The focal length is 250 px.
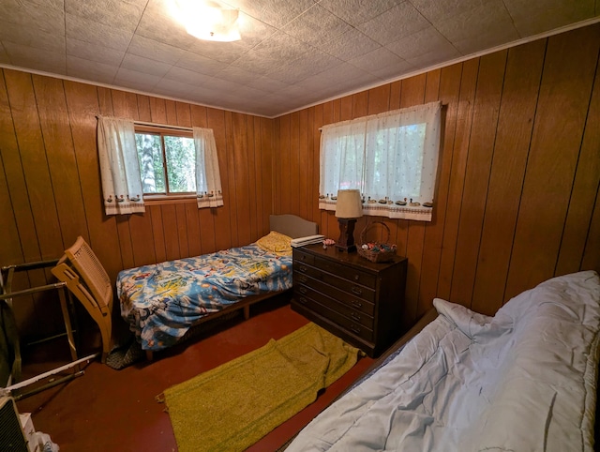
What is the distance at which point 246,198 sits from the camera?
11.6 feet

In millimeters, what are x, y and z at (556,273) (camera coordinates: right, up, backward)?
(1711, -316, -1640)

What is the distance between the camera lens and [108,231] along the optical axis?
2.57 meters

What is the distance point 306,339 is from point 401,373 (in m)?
1.26

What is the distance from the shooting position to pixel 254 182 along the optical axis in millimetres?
3596

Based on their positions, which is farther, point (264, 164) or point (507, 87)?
point (264, 164)

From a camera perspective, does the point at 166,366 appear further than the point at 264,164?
No

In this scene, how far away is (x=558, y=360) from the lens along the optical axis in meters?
0.76

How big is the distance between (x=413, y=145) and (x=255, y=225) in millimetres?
2386

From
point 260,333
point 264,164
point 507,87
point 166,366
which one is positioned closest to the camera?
point 507,87

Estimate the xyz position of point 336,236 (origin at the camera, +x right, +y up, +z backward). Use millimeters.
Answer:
(439, -131, -2992)

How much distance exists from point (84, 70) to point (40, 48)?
0.38 m

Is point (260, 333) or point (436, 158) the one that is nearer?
point (436, 158)

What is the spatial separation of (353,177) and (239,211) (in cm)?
171

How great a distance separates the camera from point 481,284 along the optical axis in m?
1.96

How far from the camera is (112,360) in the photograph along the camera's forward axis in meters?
2.04

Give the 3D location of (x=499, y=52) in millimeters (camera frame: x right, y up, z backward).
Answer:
(1392, 1209, -1718)

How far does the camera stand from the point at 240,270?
265 cm

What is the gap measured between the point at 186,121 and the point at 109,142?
0.84 metres

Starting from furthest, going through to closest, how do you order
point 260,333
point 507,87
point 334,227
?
point 334,227 → point 260,333 → point 507,87

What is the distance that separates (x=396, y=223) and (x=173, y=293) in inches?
84.2

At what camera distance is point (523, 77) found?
1648 millimetres

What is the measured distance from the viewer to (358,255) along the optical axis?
2361 millimetres
